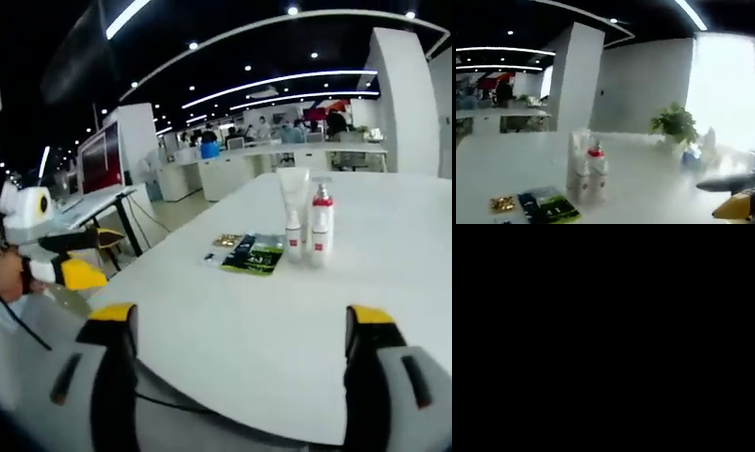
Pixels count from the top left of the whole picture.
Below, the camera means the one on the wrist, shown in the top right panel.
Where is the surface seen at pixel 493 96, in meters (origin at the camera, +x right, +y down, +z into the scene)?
(-3.009, -0.641, 3.844)

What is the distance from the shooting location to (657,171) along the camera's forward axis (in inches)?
26.91

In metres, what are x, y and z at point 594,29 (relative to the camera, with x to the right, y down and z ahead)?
(-0.169, -1.626, 2.941)

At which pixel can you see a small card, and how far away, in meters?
(506, 223), 0.237 meters

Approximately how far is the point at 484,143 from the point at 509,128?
105.11 inches

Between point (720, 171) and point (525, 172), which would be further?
point (720, 171)

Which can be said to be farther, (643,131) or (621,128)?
(621,128)

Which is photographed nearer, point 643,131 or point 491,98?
point 643,131

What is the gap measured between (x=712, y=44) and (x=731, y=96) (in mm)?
915

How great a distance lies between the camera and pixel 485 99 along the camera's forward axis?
141.25 inches

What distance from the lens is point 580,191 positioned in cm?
36.1

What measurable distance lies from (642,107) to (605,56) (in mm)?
1745

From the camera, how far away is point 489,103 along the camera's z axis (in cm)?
351.5

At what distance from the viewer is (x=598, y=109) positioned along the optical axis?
3.916 meters

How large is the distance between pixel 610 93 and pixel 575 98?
0.982 meters

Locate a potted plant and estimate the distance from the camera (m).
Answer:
[675, 122], 1.134 m

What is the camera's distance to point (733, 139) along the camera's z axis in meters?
1.827

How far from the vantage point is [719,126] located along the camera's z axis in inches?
79.89

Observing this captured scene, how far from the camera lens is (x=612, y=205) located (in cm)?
38.2
